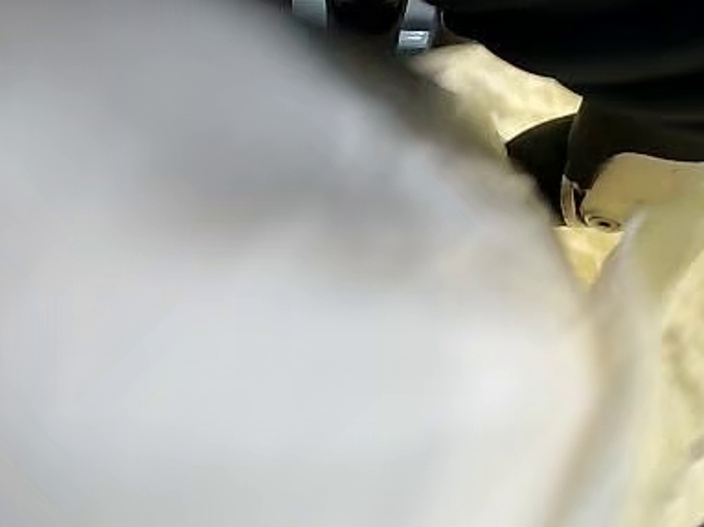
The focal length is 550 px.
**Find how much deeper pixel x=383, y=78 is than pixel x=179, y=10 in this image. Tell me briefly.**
With pixel x=179, y=10 set to zero depth, pixel x=383, y=78 sits at 30 mm.

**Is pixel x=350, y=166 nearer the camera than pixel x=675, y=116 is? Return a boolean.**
false

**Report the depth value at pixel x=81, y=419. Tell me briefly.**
The z-distance from the camera to pixel x=81, y=419 is 97 mm.

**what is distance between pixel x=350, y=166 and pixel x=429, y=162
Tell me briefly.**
The vector from pixel x=350, y=166 to pixel x=429, y=162 has a length of 16 mm.

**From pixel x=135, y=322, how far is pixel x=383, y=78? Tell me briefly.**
The real-world distance between pixel x=135, y=322 and pixel x=383, y=78 is approximately 74 mm.

